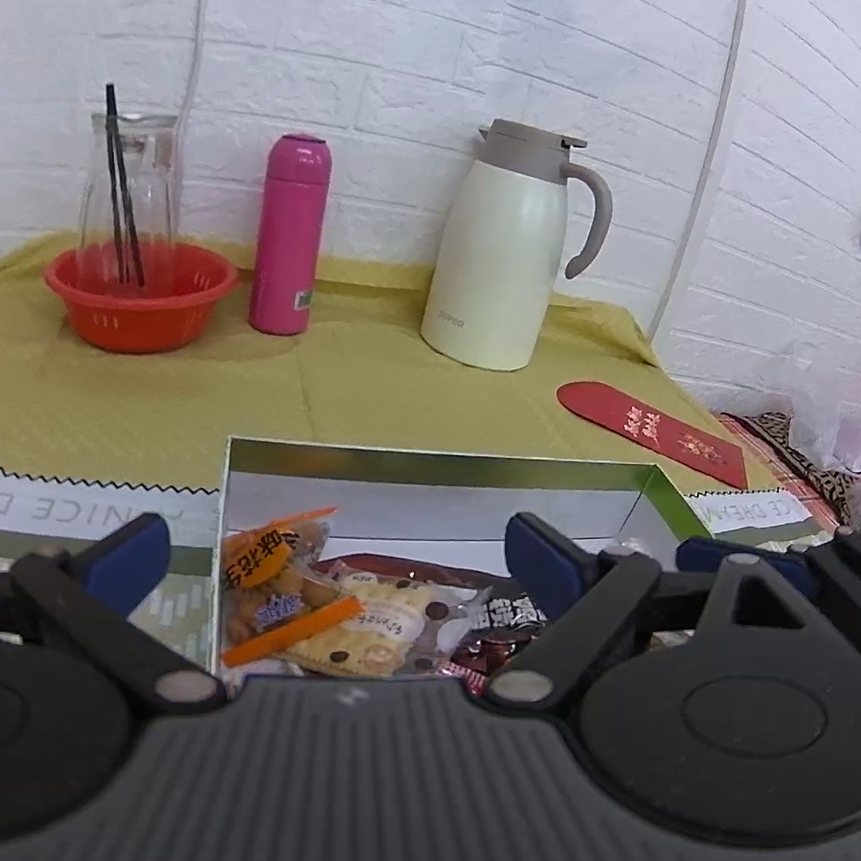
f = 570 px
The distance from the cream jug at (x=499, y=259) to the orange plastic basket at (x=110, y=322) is 38 cm.
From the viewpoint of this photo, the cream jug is 56 cm away.
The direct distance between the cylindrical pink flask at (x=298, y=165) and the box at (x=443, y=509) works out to 35 cm.
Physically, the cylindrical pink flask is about 20 cm in length.
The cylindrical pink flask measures 6 cm across.
